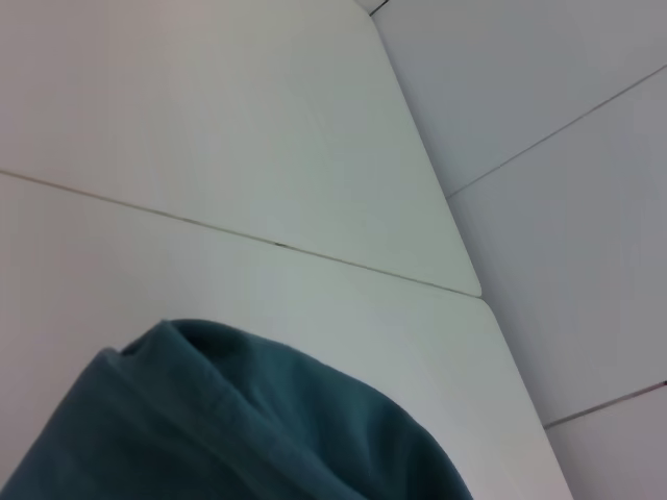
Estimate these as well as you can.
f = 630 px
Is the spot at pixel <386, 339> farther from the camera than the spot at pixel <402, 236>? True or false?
false

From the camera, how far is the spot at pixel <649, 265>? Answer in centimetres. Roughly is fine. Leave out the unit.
86

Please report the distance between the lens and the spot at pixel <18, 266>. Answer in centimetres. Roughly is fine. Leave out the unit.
37

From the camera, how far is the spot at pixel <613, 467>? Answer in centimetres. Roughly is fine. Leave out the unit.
86

